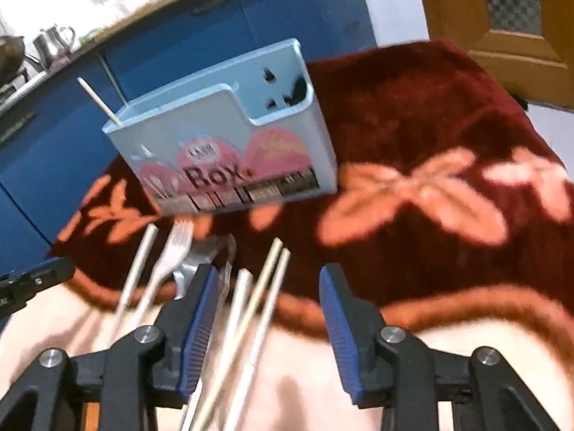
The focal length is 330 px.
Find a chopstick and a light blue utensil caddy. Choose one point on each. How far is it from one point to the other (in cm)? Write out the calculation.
Chopstick: pixel (216, 385), depth: about 17.4 cm
Light blue utensil caddy: pixel (237, 134), depth: about 25.5 cm
Gap in the image plane: about 16.2 cm
Depth gap = 25.5 - 17.4 = 8.1 cm
Straight-line distance = sqrt(gap in the image plane^2 + depth gap^2) = sqrt(16.2^2 + 8.1^2) = 18.1 cm
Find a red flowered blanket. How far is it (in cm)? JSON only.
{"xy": [456, 222], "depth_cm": 20.2}
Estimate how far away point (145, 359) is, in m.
0.07
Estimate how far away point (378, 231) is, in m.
0.22
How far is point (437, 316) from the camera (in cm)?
16.0
